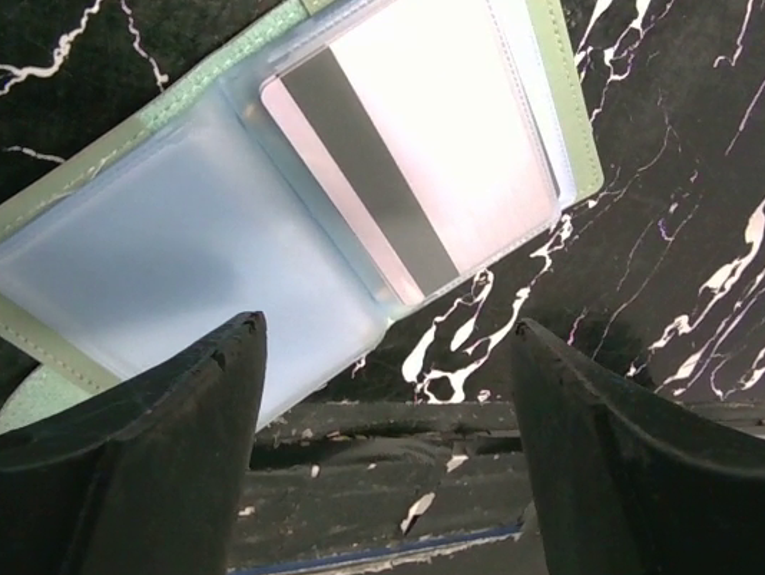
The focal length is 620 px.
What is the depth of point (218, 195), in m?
0.146
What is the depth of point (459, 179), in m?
0.172
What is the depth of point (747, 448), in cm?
7.3
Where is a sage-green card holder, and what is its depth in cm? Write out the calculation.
Location: (366, 151)
Edges: (51, 368), (561, 14)
Size in pixels = √((561 - 51)² + (368 - 14)²) = 621 px
Actual size ≈ 15.9 cm
Distance = focal length × actual size / size in pixels = 620 × 15.9 / 621 = 15.9 cm
